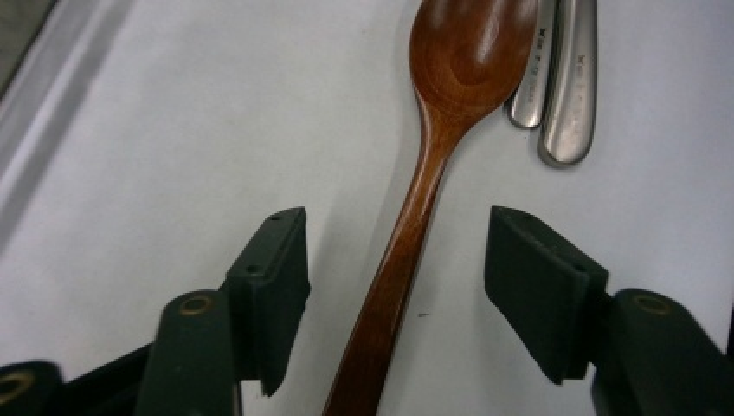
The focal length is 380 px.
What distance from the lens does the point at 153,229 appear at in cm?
12.5

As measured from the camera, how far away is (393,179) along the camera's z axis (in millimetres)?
132

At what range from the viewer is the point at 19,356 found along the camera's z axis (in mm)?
117

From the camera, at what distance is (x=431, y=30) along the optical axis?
4.92 inches

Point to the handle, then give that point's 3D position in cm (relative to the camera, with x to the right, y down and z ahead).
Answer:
[407, 243], at (1.3, 1.1, 12.0)

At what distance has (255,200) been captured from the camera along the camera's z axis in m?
0.128

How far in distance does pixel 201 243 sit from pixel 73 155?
0.179 ft

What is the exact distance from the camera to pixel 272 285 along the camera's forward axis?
6.7cm

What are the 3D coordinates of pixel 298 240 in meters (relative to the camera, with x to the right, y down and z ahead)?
(-0.016, 0.007, 0.087)

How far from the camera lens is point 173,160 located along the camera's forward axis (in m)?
0.129

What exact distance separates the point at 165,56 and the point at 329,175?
7.5 cm

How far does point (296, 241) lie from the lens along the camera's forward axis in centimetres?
8.6

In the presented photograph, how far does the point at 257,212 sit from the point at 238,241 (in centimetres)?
1.2

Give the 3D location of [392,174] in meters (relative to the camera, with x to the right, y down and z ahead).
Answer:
(0.009, -0.012, 0.132)

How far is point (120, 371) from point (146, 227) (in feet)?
0.248
